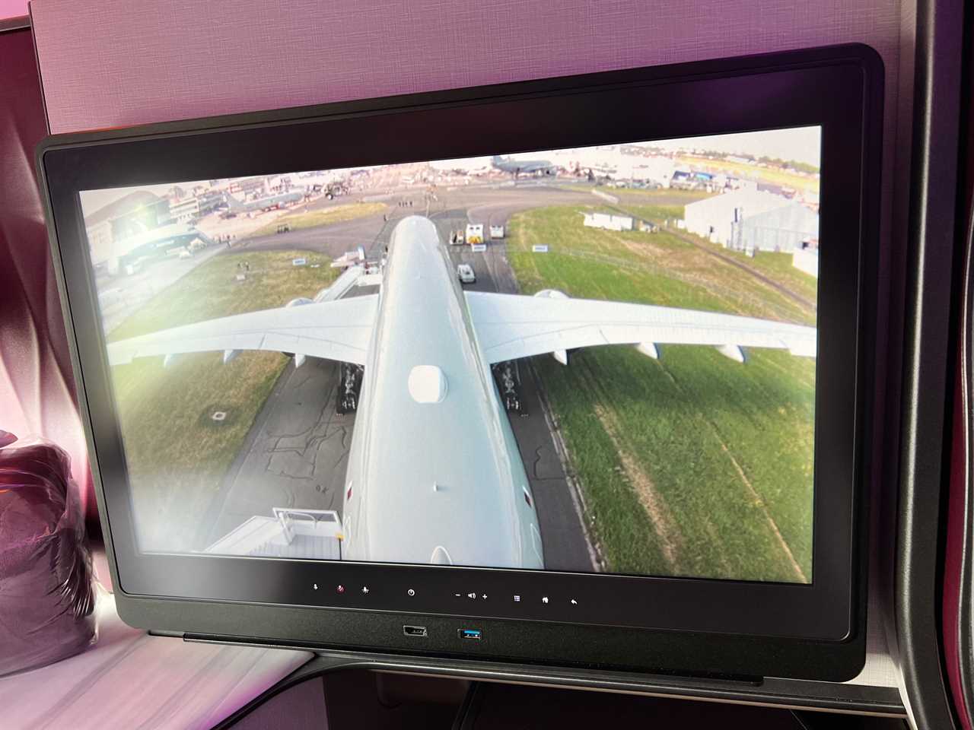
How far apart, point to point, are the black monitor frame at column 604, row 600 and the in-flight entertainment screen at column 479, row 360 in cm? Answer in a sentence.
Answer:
The distance separating the black monitor frame at column 604, row 600 and the in-flight entertainment screen at column 479, row 360 is roughly 18.5cm.
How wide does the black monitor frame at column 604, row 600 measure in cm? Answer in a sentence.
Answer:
The real-world width of the black monitor frame at column 604, row 600 is close to 53.3cm.
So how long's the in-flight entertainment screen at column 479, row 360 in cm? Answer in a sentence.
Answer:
The object referred to as the in-flight entertainment screen at column 479, row 360 is roughly 47.7cm long.
